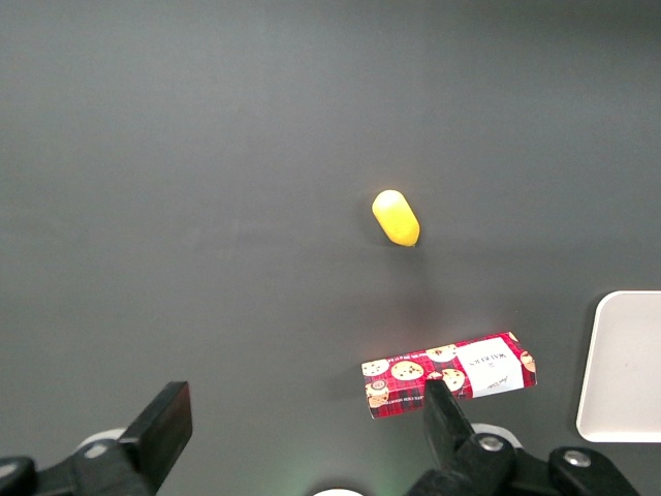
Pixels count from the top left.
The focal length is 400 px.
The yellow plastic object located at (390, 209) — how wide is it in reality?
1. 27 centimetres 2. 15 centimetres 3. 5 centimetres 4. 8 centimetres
3
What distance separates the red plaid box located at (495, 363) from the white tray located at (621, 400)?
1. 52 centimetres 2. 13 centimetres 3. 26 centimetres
3
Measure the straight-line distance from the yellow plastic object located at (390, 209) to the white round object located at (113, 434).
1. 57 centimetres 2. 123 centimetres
1
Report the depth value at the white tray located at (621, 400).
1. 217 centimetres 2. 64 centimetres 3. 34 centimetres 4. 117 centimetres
2
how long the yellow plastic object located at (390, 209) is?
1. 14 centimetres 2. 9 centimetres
2
